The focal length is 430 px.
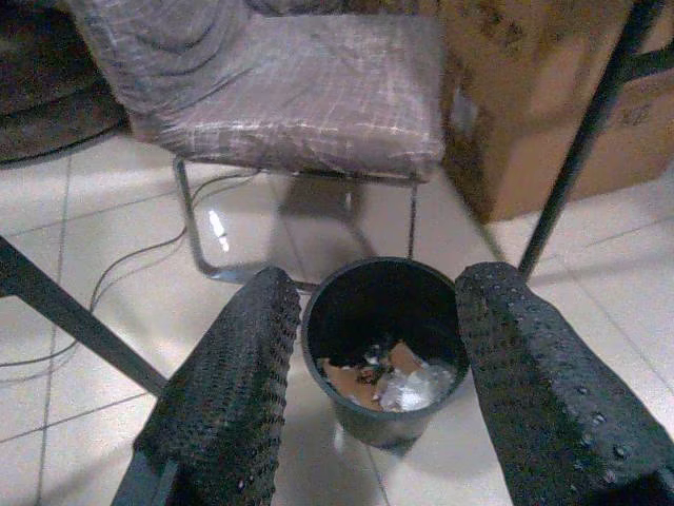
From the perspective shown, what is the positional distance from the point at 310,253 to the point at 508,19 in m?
0.584

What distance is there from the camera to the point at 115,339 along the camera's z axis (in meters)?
0.524

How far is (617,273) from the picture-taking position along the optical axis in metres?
0.898

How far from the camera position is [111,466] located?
0.720 metres

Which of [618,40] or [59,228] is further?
[59,228]

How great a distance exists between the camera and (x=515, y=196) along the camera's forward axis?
36.79 inches

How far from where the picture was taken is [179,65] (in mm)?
640

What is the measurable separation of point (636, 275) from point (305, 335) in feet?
2.422

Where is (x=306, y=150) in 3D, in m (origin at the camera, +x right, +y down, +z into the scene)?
(-0.048, -0.143, 0.594)

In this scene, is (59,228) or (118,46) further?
(59,228)

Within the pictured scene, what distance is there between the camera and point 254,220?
3.359 ft

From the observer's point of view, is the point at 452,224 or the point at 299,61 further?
the point at 452,224

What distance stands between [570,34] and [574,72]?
7.7 centimetres

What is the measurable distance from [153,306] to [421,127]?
25.87 inches

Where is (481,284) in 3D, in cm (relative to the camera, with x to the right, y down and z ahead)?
(3.0, 0.6, 9.1)

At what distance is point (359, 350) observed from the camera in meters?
0.761

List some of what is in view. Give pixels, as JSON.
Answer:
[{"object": "bin", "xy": [379, 427]}]

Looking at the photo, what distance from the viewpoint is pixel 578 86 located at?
28.83 inches
